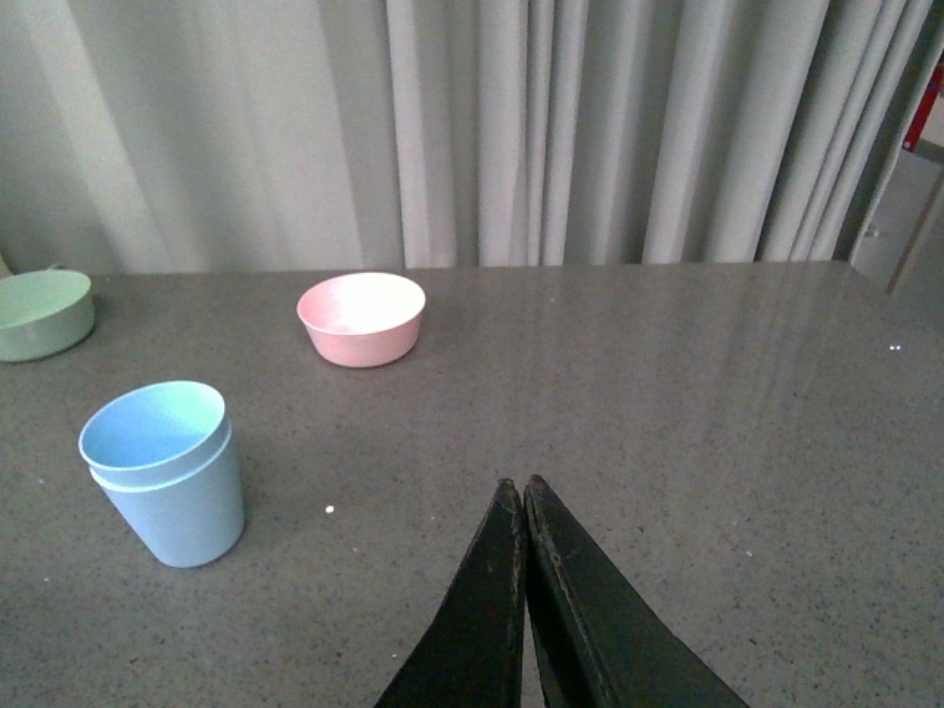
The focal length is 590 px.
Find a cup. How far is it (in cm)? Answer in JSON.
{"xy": [171, 434], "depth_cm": 37.5}
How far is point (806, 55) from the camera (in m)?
0.583
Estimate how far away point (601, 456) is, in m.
0.442
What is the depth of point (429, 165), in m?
0.656
